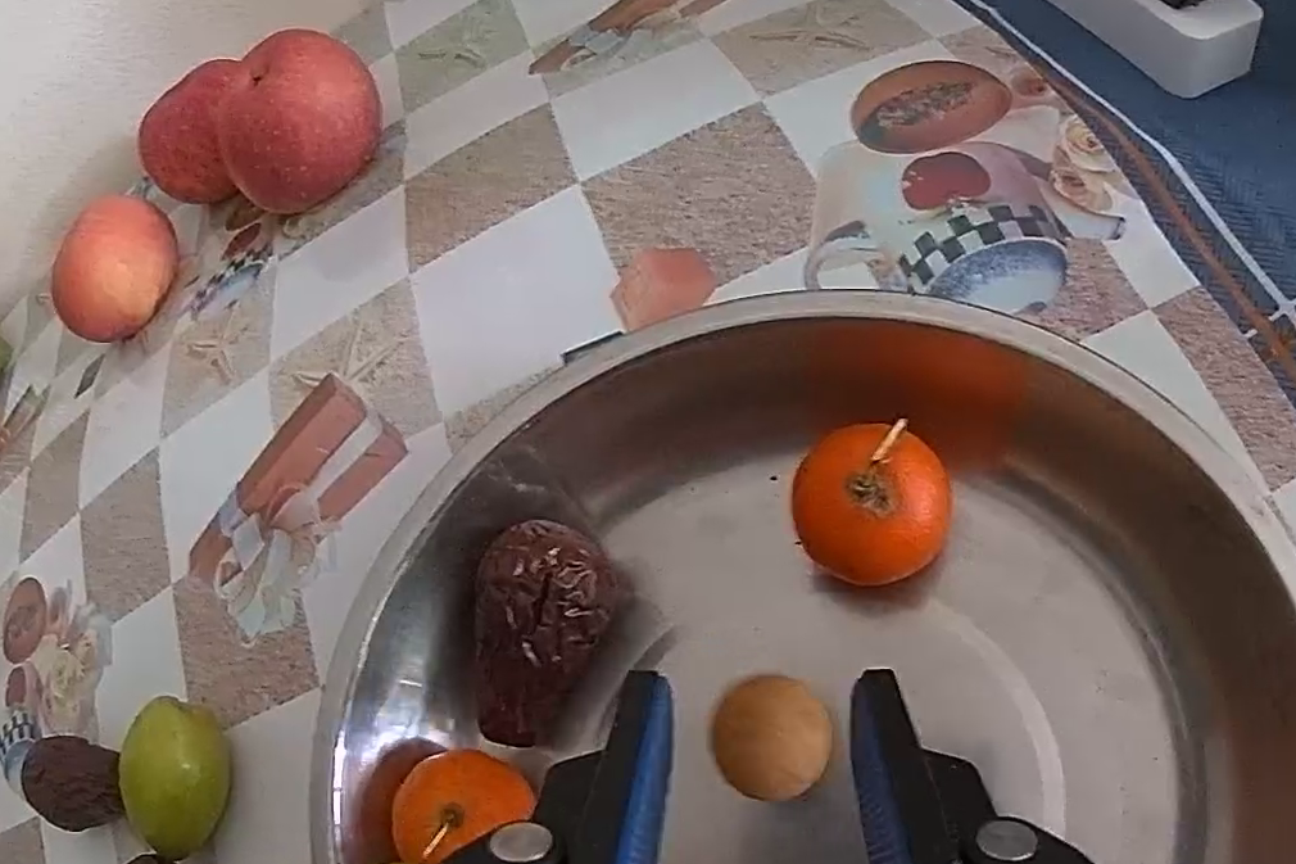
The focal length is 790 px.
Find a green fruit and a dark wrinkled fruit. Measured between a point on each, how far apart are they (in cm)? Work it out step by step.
Green fruit: at (176, 754), depth ≈ 17.5 cm
Dark wrinkled fruit: at (547, 592), depth ≈ 17.0 cm
Gap in the image plane ≈ 13.4 cm
Depth gap = 17.5 − 17.0 = 0.5 cm
Total distance = √(gap in the image plane² + depth gap²) = √(13.4² + 0.5²) = 13.4 cm
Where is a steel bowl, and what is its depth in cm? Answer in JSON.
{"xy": [1116, 632], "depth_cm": 16.5}
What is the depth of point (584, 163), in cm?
24.0
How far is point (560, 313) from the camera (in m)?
0.23
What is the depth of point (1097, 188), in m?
0.20
